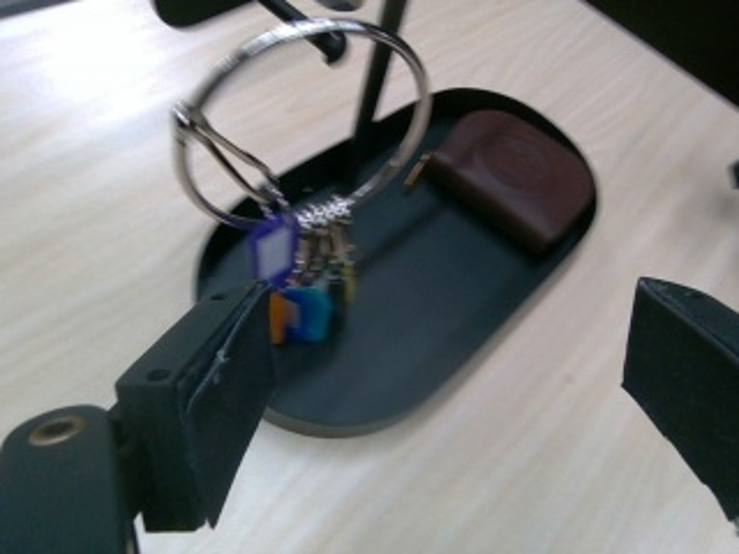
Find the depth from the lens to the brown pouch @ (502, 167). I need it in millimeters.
roughly 343 millimeters
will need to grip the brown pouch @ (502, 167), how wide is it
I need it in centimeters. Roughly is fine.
roughly 10 centimeters
